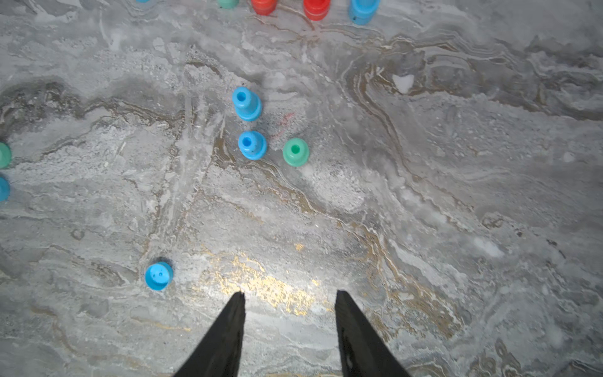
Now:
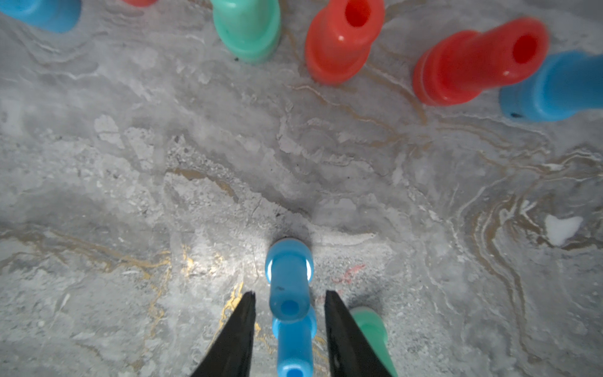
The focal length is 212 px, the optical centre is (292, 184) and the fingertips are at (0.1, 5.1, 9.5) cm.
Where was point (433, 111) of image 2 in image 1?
[317, 23]
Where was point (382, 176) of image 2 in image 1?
[296, 58]
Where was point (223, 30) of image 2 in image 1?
out of view
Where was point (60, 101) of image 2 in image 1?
[139, 32]
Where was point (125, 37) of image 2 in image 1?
[171, 2]
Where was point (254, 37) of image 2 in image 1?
out of view
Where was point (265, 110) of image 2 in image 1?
[234, 29]
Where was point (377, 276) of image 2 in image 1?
[302, 120]
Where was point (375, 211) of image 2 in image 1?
[295, 78]
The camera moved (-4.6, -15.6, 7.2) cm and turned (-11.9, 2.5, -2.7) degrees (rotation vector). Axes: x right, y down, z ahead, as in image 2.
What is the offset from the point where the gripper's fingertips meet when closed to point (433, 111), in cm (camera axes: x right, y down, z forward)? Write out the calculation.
In image 1: (317, 23)
Lens distortion: small, but non-square pixels can throw off triangulation
Depth by eye: about 10.5 cm
Right of the camera: about 7.0 cm
Down from the camera: about -3.4 cm
Offset = (right, down, depth) - fingertips = (7.0, -3.4, 10.5) - (0.1, 5.1, 9.5) = (6.9, -8.5, 1.0) cm
Would closing now pinch that exact spot? no
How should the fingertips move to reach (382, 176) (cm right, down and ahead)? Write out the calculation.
In image 1: (296, 58)
Lens distortion: small, but non-square pixels can throw off triangulation
Depth by eye: about 11.2 cm
Right of the camera = (x - centre x) * depth / focal length = (382 - 292) * 11.2 / 212 = 4.8 cm
Down from the camera = (y - centre y) * depth / focal length = (176 - 184) * 11.2 / 212 = -0.4 cm
Offset = (right, down, depth) - fingertips = (4.8, -0.4, 11.2) - (0.1, 5.1, 9.5) = (4.7, -5.5, 1.7) cm
Would closing now pinch that exact spot? no
